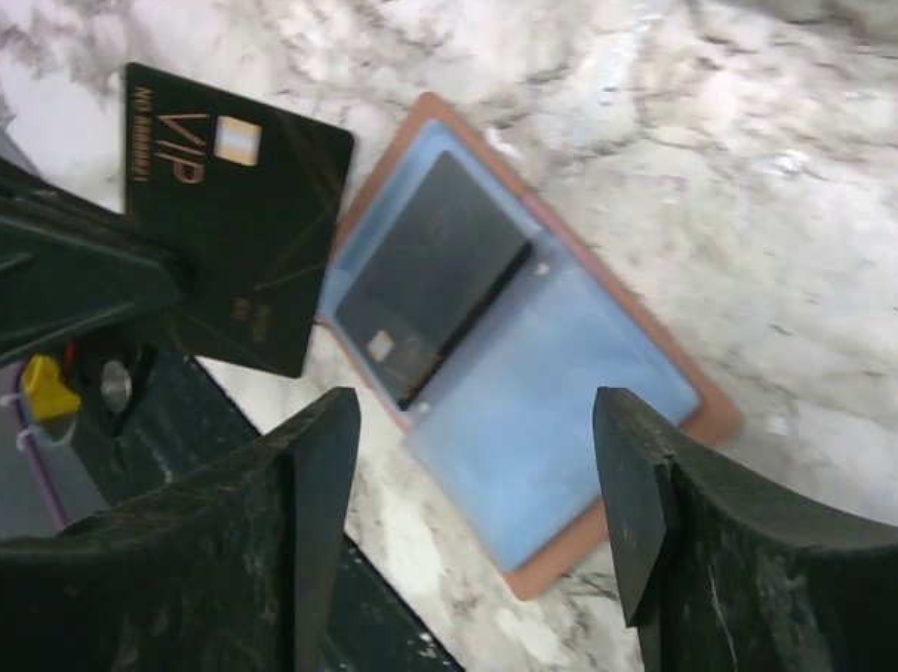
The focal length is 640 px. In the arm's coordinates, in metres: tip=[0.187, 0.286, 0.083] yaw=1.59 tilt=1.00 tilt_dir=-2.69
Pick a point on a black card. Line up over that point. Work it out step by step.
Black card: at (233, 172)
Spot straight below the gripper: (593, 378)
Offset right in the picture: about -0.056 m
Offset up in the picture: about 0.055 m
Picture right, in the arm's axes = (cos(yaw), sin(yaw)) = (cos(1.59), sin(1.59)) = (-0.019, 1.000)
Picture up, in the arm's axes = (-sin(yaw), cos(yaw)) = (-1.000, -0.019)
Move = offset right * picture right + offset up * picture up = -0.056 * (-0.019, 1.000) + 0.055 * (-1.000, -0.019) = (-0.054, -0.057) m
Goal = tip + move = (0.187, 0.286) + (-0.054, -0.057) = (0.133, 0.229) m
Length of the move = sqrt((-0.054)^2 + (-0.057)^2) = 0.079 m
Already lined up (within 0.02 m)? 0.079 >= 0.02, so no
